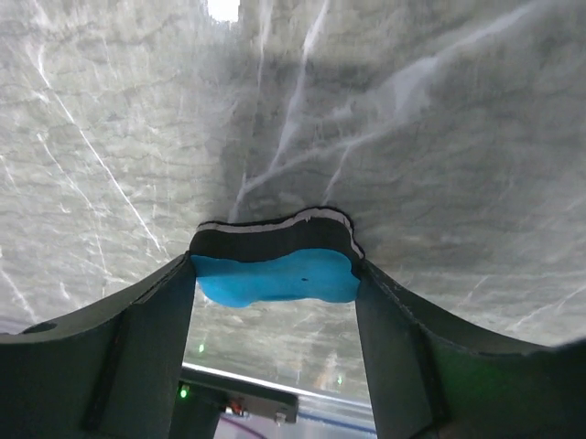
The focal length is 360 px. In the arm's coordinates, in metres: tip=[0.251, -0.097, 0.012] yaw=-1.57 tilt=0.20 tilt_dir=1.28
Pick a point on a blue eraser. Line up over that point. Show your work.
Blue eraser: pixel (275, 276)
Spot straight below the gripper: (277, 264)
Offset right in the picture: about 0.002 m
Offset up in the picture: about 0.007 m, ignoring height (the point only appears below the landing spot because of the viewpoint)
Picture right, in the arm's axes = (cos(yaw), sin(yaw)) = (cos(-1.57), sin(-1.57)) = (0.001, -1.000)
Picture up, in the arm's axes = (-sin(yaw), cos(yaw)) = (1.000, 0.001)
Move = offset right * picture right + offset up * picture up = 0.002 * (0.001, -1.000) + 0.007 * (1.000, 0.001) = (0.007, -0.002) m
New position = tip + move = (0.251, -0.097) + (0.007, -0.002) = (0.258, -0.099) m
Distance to move = sqrt(0.007^2 + (-0.002)^2) = 0.007 m
Lined up already (within 0.02 m)? 0.007 < 0.02, so yes
